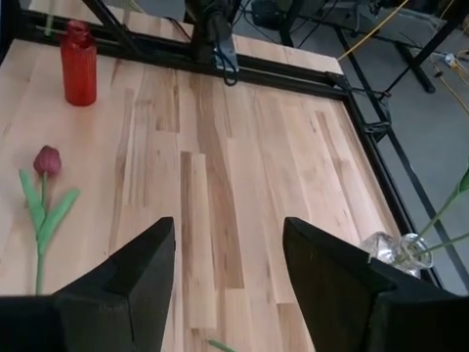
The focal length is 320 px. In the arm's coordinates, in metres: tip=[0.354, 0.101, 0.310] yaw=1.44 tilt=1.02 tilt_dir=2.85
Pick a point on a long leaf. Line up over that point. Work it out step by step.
Long leaf: at (58, 213)
Going straight down, the gripper lands: below the image
Gap right in the image ≈ -0.138 m
Gap up in the image ≈ 0.162 m
Image right, in the arm's axes = (cos(yaw), sin(yaw)) = (cos(1.44), sin(1.44)) = (0.130, 0.991)
Image up, in the arm's axes = (-sin(yaw), cos(yaw)) = (-0.991, 0.130)
Move = gap right × image right + gap up × image up = -0.138 × (0.130, 0.991) + 0.162 × (-0.991, 0.130) = (-0.178, -0.116) m
Target = tip + move = (0.354, 0.101) + (-0.178, -0.116) = (0.176, -0.015) m
Distance to move = √((-0.178)² + (-0.116)²) = 0.212 m
Lined up to begin with (within 0.02 m)? 0.212 ≥ 0.02, so no
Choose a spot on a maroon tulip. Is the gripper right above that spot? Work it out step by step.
Maroon tulip: at (47, 164)
Going straight down, the gripper lands: below the image
Gap right in the image ≈ -0.167 m
Gap up in the image ≈ 0.224 m
Image right, in the arm's axes = (cos(yaw), sin(yaw)) = (cos(1.44), sin(1.44)) = (0.130, 0.991)
Image up, in the arm's axes = (-sin(yaw), cos(yaw)) = (-0.991, 0.130)
Move = gap right × image right + gap up × image up = -0.167 × (0.130, 0.991) + 0.224 × (-0.991, 0.130) = (-0.244, -0.136) m
Target = tip + move = (0.354, 0.101) + (-0.244, -0.136) = (0.110, -0.035) m
Distance to move = √((-0.244)² + (-0.136)²) = 0.279 m
Lined up (within 0.02 m)? 0.279 ≥ 0.02, so no
